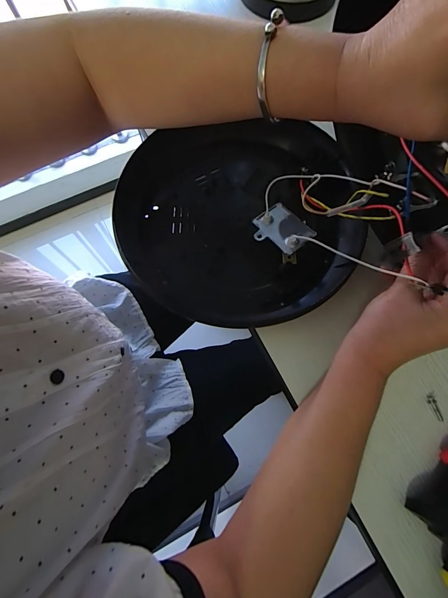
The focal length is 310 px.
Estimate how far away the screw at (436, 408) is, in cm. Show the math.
Endpoints: (427, 393), (442, 422)
True span ≈ 3.0 cm
Span in the image = √((442 - 427)² + (422 - 393)²) = 33 px
Depth = focal length · true span / span in the image = 310 · 3.0 / 33 = 28.2 cm
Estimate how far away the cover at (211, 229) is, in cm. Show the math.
Endpoints: (113, 225), (367, 225)
True span ≈ 27.8 cm
Span in the image = 367 - 113 = 254 px
Depth = focal length · true span / span in the image = 310 · 27.8 / 254 = 33.9 cm
